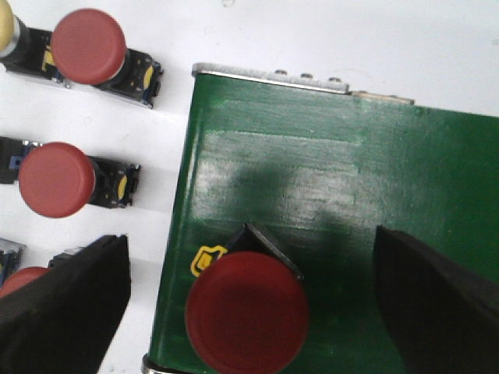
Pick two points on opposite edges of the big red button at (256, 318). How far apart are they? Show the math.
Actual size ≈ 3.9 cm
Endpoints: (204, 270), (296, 355)
Size in the image = √((296 − 204)² + (355 − 270)²) = 125 px
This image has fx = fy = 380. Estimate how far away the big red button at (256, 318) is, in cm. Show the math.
Distance = focal length × actual size ÷ size in the image = 380 × 3.9 ÷ 125 = 11.9 cm
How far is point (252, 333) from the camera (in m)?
0.119
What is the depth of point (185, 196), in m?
0.196
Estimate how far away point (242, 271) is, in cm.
12.2
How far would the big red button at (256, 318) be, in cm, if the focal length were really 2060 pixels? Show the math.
Distance = focal length × actual size ÷ size in the image = 2060 × 3.9 ÷ 125 = 64.3 cm
